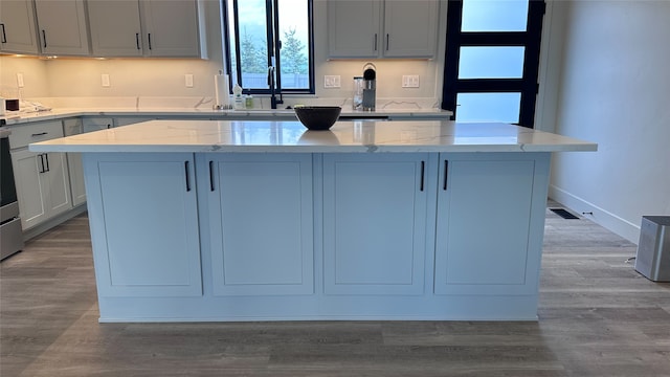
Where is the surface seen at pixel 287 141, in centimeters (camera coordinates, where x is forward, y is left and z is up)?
(190, 20, 20)

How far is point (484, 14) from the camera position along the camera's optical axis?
14.4ft

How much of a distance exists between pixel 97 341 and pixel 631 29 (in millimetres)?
3966

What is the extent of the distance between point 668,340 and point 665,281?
758 mm

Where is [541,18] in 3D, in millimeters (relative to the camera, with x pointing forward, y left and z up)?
(4375, -2003, 1648)

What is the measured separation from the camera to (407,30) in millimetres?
4164

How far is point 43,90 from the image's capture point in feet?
14.8

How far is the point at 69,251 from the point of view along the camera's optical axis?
10.2 ft

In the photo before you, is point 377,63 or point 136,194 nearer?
point 136,194

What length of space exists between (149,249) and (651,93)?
11.0ft

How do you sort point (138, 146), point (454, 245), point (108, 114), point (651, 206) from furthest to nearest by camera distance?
1. point (108, 114)
2. point (651, 206)
3. point (454, 245)
4. point (138, 146)

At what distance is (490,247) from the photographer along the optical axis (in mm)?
2107

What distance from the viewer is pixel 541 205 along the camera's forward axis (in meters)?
2.04

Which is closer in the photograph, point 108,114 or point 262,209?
point 262,209

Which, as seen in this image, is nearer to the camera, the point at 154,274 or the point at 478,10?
the point at 154,274

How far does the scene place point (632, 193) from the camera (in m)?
3.31

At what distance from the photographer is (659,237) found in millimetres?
2594

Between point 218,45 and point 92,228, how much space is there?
287cm

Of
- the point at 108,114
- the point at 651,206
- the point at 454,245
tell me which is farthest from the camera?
the point at 108,114

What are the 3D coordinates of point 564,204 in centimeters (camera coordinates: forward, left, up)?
(433, -220, -16)

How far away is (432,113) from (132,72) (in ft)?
9.88

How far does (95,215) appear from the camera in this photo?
2.06 m

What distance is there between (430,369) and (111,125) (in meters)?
3.54
